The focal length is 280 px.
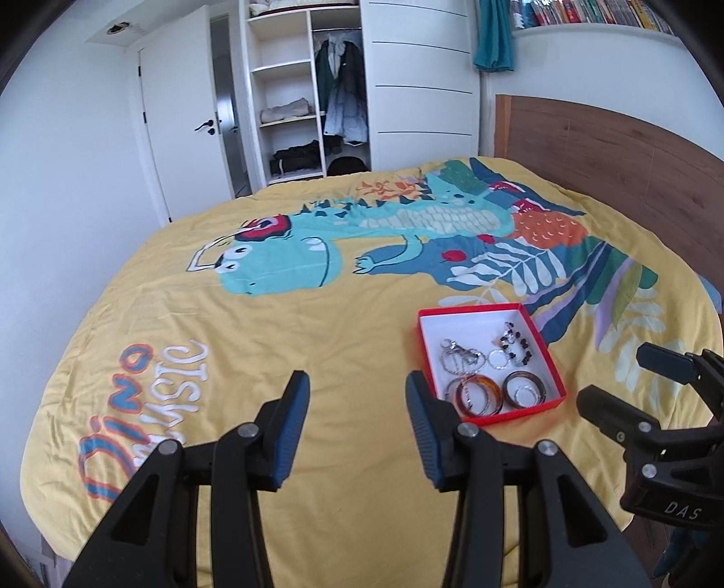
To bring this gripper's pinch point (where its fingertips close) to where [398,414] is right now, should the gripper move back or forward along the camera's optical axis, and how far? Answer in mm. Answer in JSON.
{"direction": "forward", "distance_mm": 224}

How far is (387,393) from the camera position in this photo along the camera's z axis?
1.262ft

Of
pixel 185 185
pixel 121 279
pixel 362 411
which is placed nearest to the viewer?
pixel 362 411

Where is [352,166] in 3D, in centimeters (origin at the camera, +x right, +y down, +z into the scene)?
(-4.1, -102.2, 187.4)

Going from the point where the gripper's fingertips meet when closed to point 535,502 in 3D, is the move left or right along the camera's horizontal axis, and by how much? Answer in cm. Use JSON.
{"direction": "right", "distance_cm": 5.0}

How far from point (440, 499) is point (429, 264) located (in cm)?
48.8

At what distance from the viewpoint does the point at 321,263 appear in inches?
26.01

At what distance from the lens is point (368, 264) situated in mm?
636

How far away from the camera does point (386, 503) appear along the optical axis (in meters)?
0.261

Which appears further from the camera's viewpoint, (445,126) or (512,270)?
(445,126)

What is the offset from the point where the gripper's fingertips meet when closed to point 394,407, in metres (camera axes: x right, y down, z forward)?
(0.050, 0.107, 0.234)

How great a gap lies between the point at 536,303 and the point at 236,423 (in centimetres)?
58.6

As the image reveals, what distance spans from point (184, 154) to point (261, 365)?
199.0 centimetres

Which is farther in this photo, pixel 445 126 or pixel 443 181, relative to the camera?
pixel 445 126

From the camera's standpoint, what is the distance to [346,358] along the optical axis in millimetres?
442

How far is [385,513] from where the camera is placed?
251 millimetres

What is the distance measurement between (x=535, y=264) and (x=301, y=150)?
152.0cm

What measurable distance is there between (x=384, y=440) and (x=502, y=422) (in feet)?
0.541

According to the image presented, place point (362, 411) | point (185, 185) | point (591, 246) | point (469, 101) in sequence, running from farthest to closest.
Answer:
point (185, 185)
point (469, 101)
point (591, 246)
point (362, 411)

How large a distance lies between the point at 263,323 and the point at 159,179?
7.244ft

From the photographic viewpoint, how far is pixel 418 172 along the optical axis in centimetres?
122.3

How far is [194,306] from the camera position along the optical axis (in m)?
0.562

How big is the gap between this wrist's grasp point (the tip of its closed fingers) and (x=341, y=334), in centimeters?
35.2

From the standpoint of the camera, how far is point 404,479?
0.283 metres

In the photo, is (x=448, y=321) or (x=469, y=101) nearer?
(x=448, y=321)

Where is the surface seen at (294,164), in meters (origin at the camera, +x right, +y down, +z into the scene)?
(-0.404, -0.888, 1.569)

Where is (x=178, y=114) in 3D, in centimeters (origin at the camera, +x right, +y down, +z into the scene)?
(-129.6, -137.4, 132.2)
